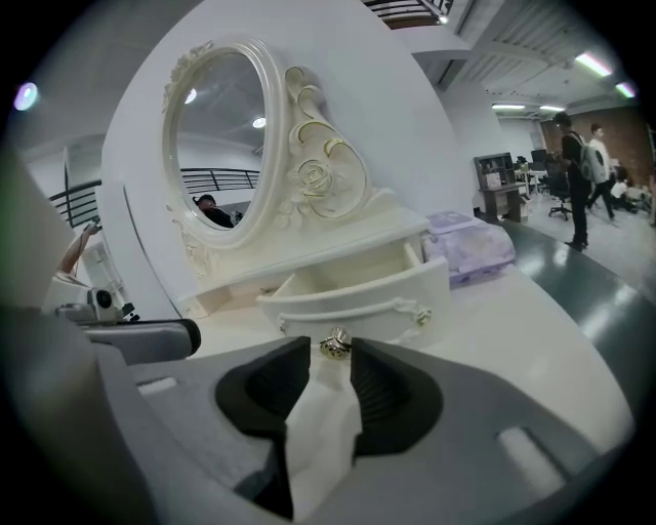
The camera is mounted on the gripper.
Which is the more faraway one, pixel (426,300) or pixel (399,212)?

pixel (399,212)

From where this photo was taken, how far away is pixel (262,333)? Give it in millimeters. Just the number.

245

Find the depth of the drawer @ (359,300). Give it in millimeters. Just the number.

107

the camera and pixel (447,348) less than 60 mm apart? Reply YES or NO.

NO

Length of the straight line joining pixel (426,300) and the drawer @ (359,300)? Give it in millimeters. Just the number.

52

